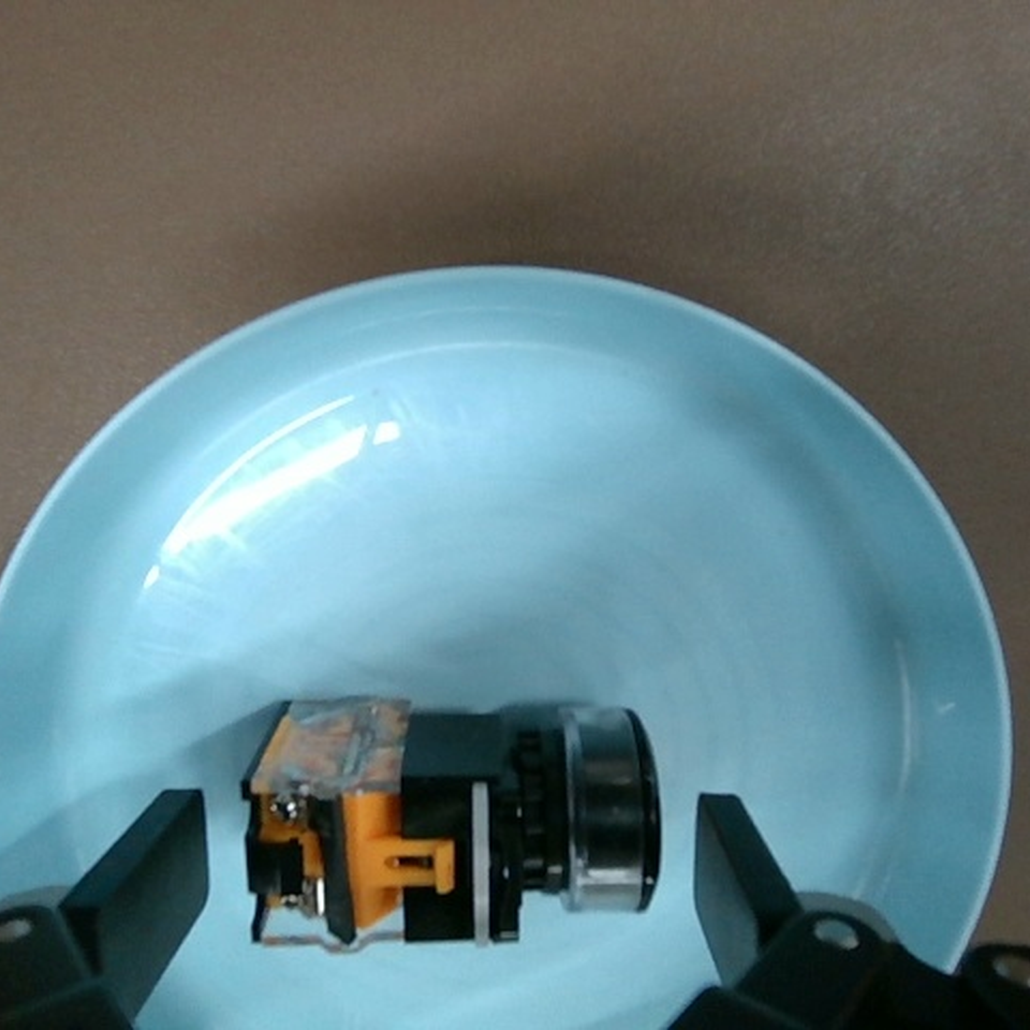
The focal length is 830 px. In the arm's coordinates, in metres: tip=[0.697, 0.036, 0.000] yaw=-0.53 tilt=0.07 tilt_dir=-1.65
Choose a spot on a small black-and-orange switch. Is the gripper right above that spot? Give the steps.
Small black-and-orange switch: at (453, 827)
Going straight down, the gripper lands at: (450, 838)
Gap right in the picture ≈ 0.002 m
Gap up in the picture ≈ 0.021 m
Picture right, in the arm's axes = (cos(yaw), sin(yaw)) = (cos(-0.53), sin(-0.53)) = (0.863, -0.506)
Picture up, in the arm's axes = (-sin(yaw), cos(yaw)) = (0.506, 0.863)
Move = gap right × picture right + gap up × picture up = 0.002 × (0.863, -0.506) + 0.021 × (0.506, 0.863) = (0.012, 0.017) m
New position = tip + move = (0.697, 0.036) + (0.012, 0.017) = (0.709, 0.053) m
Distance to move = √(0.012² + 0.017²) = 0.021 m
Lined up (within 0.02 m)? 0.021 ≥ 0.02, so no
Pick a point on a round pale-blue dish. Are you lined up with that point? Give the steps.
Round pale-blue dish: at (518, 408)
Going straight down, the gripper lands at: (450, 838)
Gap right in the picture ≈ 0.014 m
Gap up in the picture ≈ 0.085 m
Picture right, in the arm's axes = (cos(yaw), sin(yaw)) = (cos(-0.53), sin(-0.53)) = (0.863, -0.506)
Picture up, in the arm's axes = (-sin(yaw), cos(yaw)) = (0.506, 0.863)
Move = gap right × picture right + gap up × picture up = 0.014 × (0.863, -0.506) + 0.085 × (0.506, 0.863) = (0.055, 0.066) m
New position = tip + move = (0.697, 0.036) + (0.055, 0.066) = (0.752, 0.102) m
Distance to move = √(0.055² + 0.066²) = 0.086 m
Lined up (within 0.02 m)? 0.086 ≥ 0.02, so no
